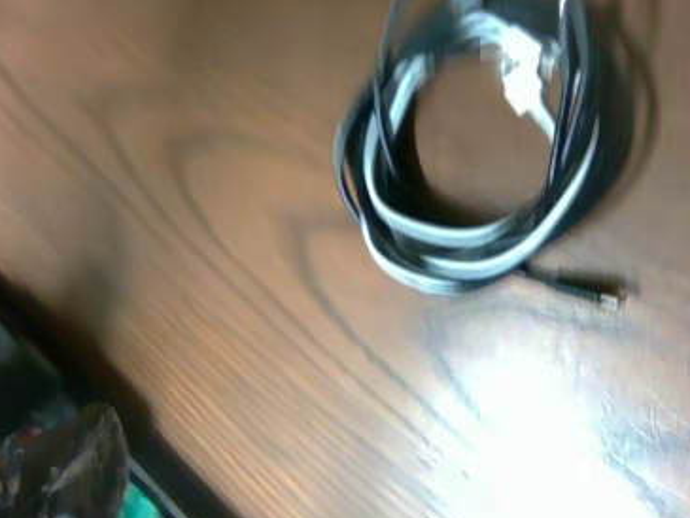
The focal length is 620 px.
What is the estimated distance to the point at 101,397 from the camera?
44.1 centimetres

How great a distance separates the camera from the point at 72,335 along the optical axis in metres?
0.46

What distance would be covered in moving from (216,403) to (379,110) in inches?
7.85

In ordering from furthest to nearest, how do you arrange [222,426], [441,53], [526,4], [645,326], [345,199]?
1. [222,426]
2. [345,199]
3. [441,53]
4. [526,4]
5. [645,326]

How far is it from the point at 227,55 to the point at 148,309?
16.8 centimetres

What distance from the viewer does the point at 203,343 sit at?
38.1cm

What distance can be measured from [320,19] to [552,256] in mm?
181

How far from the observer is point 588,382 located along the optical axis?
9.61 inches

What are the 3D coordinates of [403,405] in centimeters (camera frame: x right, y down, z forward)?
(2.9, 7.0, 29.7)

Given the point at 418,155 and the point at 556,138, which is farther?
the point at 418,155

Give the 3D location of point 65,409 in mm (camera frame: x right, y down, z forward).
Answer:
(-182, 98, 429)

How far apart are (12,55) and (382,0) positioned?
1.185ft

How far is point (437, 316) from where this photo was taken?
0.29 m

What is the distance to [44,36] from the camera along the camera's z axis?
49.3 cm

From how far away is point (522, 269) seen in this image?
10.24 inches

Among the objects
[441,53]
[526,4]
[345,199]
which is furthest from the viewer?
[345,199]

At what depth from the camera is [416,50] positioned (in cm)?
28.4

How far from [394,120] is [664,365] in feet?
0.52

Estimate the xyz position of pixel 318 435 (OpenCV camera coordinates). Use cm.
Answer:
(-1.3, 9.2, 32.8)

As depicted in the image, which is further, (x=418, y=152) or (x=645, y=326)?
(x=418, y=152)

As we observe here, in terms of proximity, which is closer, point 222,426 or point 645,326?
point 645,326

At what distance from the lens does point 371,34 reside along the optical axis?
310 millimetres

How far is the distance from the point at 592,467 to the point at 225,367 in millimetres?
211
